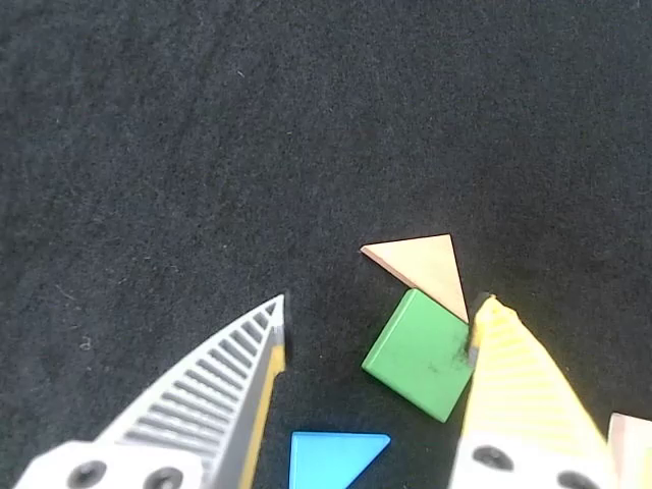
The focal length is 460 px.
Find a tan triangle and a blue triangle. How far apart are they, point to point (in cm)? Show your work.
Tan triangle: pixel (423, 267), depth ≈ 17.8 cm
Blue triangle: pixel (331, 452), depth ≈ 16.0 cm
Difference in the image plane ≈ 7.2 cm
Depth difference = 17.8 − 16.0 = 1.8 cm
Total distance = √(difference in the image plane² + depth difference²) = √(7.2² + 1.8²) = 7.4 cm
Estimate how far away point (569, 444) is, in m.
0.08
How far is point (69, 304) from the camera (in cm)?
16.0
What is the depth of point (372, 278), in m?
0.18
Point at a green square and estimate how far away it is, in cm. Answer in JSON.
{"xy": [420, 352], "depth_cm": 16.5}
